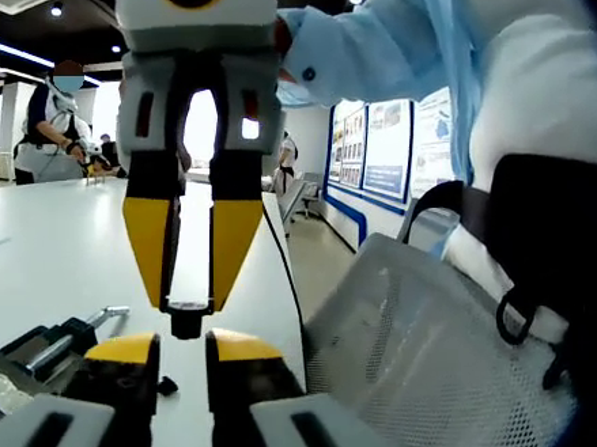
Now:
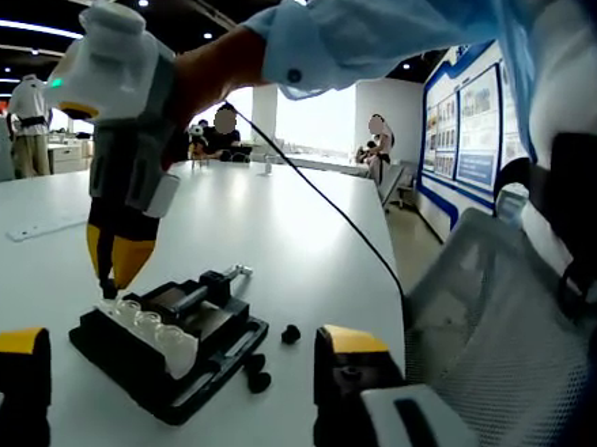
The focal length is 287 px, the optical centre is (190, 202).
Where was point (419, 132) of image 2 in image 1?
[325, 145]
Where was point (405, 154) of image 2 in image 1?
[310, 166]
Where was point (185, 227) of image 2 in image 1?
[66, 256]
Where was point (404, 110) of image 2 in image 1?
[310, 125]
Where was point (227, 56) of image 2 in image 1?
moved
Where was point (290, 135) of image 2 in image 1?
[192, 149]
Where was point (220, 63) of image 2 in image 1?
moved
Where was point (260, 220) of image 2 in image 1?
hidden
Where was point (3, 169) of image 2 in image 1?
out of view
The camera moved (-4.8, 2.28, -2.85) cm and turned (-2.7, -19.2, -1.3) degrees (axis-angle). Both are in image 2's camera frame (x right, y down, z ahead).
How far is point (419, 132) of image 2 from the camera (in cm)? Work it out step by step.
Match in image 1: (325, 145)
Lens distortion: too large to triangulate
Depth ≈ 362.8 cm
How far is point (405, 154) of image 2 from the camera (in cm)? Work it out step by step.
Match in image 1: (310, 166)
Lens distortion: too large to triangulate
Depth ≈ 381.4 cm
